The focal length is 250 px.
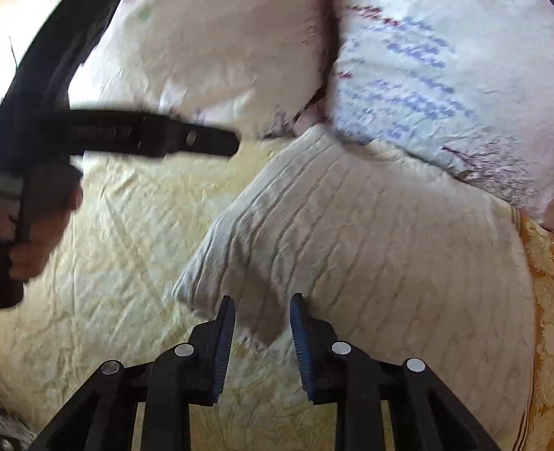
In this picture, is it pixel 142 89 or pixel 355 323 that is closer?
pixel 355 323

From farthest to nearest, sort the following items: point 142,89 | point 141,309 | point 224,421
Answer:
point 142,89 > point 141,309 > point 224,421

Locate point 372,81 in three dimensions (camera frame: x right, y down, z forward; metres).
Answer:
(0.114, -0.169, 0.244)

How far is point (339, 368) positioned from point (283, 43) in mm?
334

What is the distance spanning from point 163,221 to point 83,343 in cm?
12.9

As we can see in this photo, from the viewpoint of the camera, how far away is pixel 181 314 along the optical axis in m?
0.158

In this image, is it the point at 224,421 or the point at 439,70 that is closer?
the point at 224,421

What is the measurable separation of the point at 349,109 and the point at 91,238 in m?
0.330

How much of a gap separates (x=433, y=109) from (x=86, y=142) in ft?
1.000

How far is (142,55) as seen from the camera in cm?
26.1

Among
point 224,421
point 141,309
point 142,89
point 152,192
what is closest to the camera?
point 224,421

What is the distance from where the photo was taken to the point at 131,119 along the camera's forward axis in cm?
8.6

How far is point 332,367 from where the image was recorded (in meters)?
0.070

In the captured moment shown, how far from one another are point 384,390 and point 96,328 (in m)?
0.195

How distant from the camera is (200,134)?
0.409ft

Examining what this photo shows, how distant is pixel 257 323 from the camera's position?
0.138m

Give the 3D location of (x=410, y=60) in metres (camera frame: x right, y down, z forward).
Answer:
(0.147, -0.180, 0.198)

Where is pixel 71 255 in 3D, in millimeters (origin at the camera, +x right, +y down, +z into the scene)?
(-212, 28, 193)

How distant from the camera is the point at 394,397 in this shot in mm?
59

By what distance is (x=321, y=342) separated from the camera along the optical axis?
0.267ft

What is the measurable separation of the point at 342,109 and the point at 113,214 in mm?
295

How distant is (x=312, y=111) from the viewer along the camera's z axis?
0.333m

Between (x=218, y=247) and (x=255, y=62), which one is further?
(x=255, y=62)
